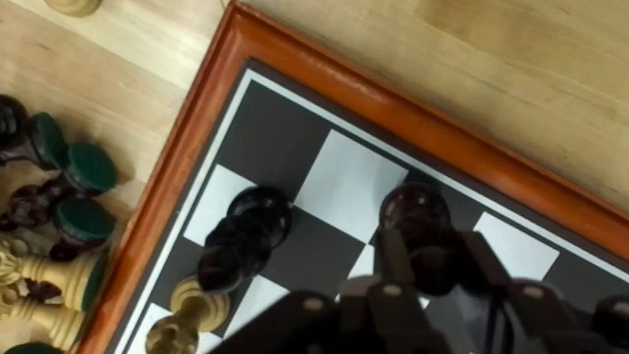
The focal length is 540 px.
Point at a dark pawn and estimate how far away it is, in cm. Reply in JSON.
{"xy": [252, 230], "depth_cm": 20.3}
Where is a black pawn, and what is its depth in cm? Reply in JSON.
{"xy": [435, 263], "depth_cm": 16.1}
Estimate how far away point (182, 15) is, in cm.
25.4
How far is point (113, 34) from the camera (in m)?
0.258
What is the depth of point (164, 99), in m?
0.263
